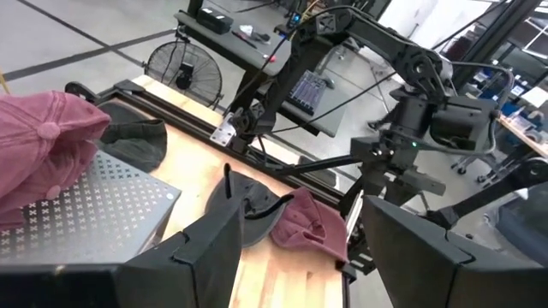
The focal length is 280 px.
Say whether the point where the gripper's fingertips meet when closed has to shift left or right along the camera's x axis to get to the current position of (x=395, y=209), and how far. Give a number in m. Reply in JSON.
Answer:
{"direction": "right", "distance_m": 0.029}

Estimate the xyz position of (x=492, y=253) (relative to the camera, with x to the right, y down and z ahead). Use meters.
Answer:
(0.049, 0.022, 0.062)

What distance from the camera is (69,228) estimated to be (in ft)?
1.07

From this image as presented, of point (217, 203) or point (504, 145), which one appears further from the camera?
point (504, 145)

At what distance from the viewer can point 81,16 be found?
269.7cm

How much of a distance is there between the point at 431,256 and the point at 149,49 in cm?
330.7

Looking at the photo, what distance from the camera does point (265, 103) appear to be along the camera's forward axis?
709mm

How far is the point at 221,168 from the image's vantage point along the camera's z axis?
0.74 metres

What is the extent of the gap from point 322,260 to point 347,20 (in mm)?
526

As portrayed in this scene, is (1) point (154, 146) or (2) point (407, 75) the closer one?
(2) point (407, 75)

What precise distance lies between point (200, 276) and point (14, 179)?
0.31 m

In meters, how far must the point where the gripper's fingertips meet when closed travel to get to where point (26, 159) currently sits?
0.30

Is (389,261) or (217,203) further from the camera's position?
(217,203)

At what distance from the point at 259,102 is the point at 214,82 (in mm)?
1529

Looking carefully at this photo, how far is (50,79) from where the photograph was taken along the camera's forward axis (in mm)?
1887

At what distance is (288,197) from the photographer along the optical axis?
2.156 feet

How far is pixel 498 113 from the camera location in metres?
0.38

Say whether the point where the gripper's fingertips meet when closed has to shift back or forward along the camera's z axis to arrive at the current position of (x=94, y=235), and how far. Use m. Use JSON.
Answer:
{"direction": "forward", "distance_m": 0.224}

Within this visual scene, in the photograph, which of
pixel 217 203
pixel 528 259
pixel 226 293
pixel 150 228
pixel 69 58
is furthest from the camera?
pixel 528 259

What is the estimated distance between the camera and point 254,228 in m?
0.61

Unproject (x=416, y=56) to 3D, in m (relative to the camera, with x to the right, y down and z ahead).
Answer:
(0.212, -0.151, 0.416)

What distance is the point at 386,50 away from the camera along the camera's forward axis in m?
0.46

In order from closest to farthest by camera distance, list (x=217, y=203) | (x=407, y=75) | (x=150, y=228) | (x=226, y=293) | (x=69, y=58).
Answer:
(x=226, y=293) < (x=150, y=228) < (x=407, y=75) < (x=217, y=203) < (x=69, y=58)

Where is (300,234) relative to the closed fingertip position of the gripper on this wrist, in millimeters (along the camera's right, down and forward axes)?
(43, 156, 511)

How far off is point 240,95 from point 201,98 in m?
1.18

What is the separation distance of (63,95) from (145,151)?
356 millimetres

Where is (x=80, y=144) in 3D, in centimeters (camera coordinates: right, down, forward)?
(-24.8, -1.6, 34.8)
